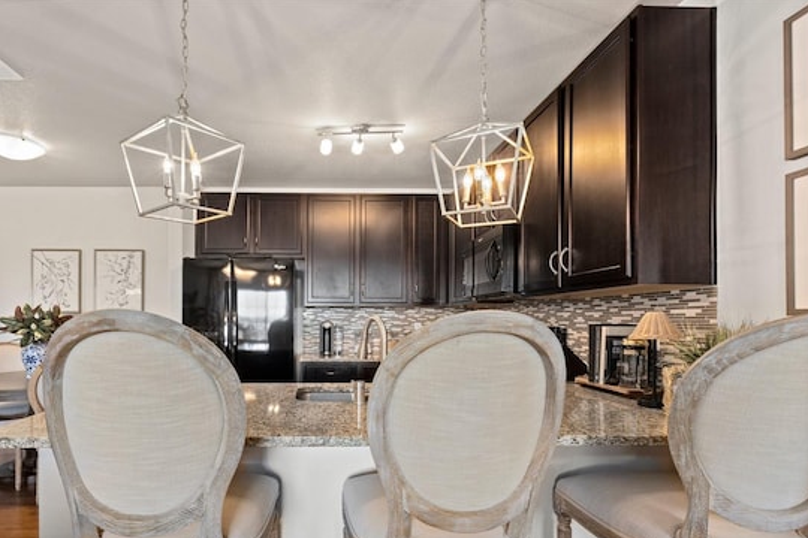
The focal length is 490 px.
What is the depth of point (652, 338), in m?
1.74
